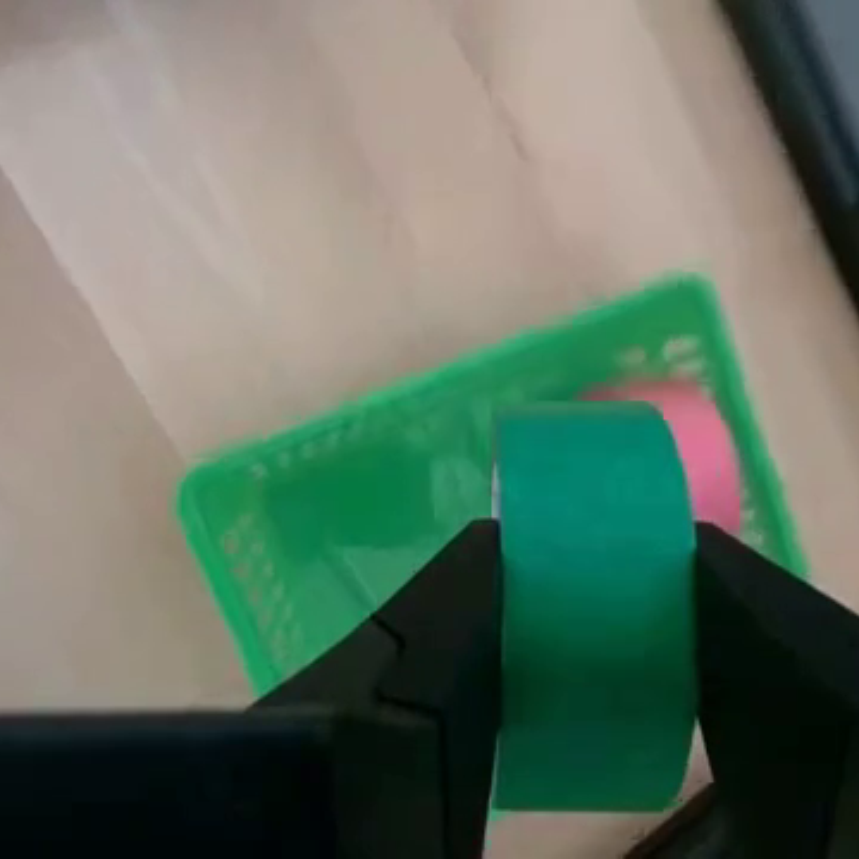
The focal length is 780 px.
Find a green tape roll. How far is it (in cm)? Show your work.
Pixel: (595, 526)
Edges: (594, 810), (597, 404)
Size in the image = sqrt((597 - 594)**2 + (810 - 404)**2) = 406 px
Physical size ~ 5.5 cm
Depth = focal length * physical size / size in the image = 780 * 5.5 / 406 = 10.6 cm
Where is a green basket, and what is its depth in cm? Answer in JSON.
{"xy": [320, 509], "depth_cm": 23.9}
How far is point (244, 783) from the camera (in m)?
0.035
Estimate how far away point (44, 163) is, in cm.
21.4
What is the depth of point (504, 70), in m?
0.259
